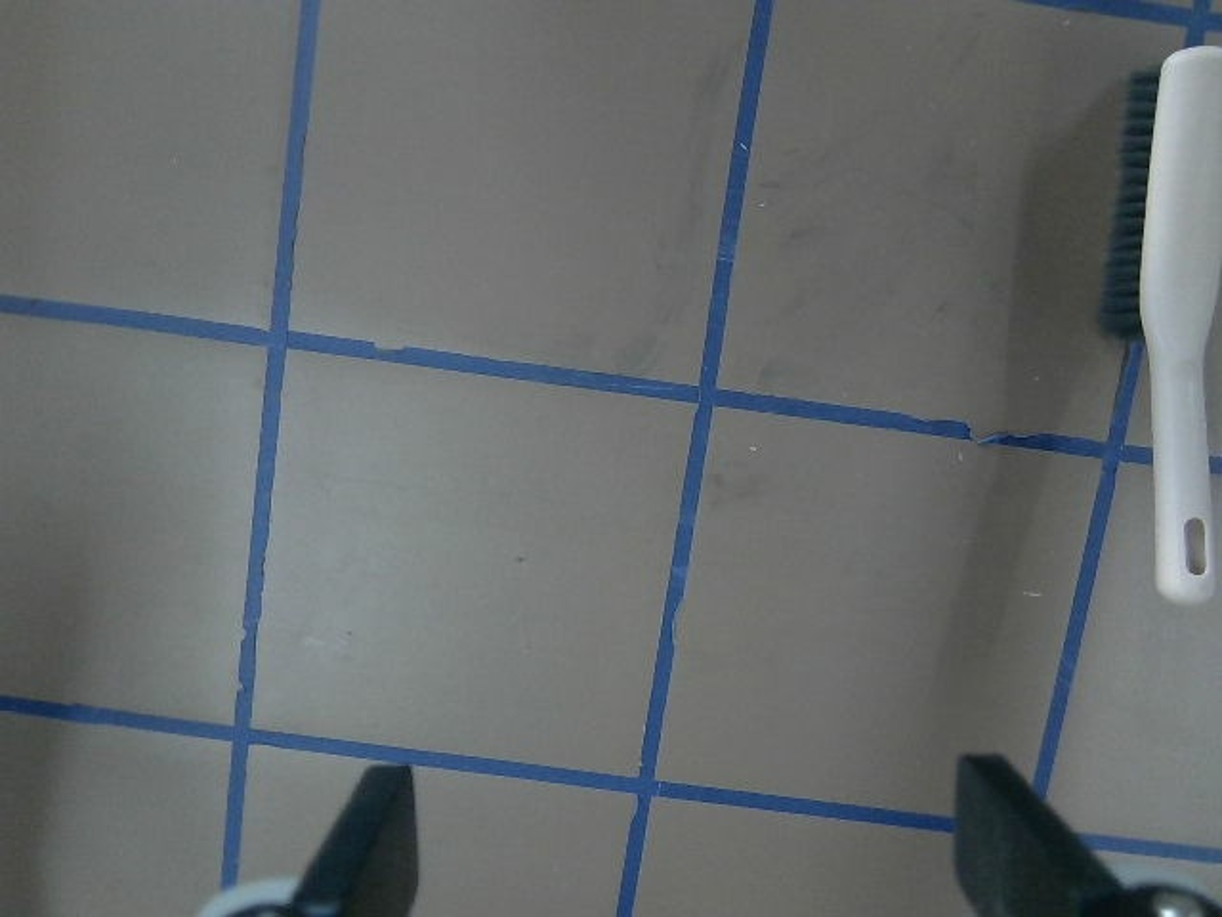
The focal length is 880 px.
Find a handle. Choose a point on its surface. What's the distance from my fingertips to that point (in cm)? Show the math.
Where the fingertips would meet: pixel (682, 784), depth ≈ 16.0 cm
Handle: pixel (1180, 447), depth ≈ 43.8 cm
Forward = object depth - fingertip depth = 43.8 - 16.0 = 27.8 cm
Right of the fingertips ≈ 26.7 cm
Down from the fingertips ≈ -6.2 cm
Total distance = √(forward² + right² + down²) = √(27.8² + 26.7² + (-6.2)²) = 39.0 cm
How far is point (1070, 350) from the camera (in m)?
0.502
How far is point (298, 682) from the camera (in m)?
0.526
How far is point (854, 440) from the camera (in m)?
0.508
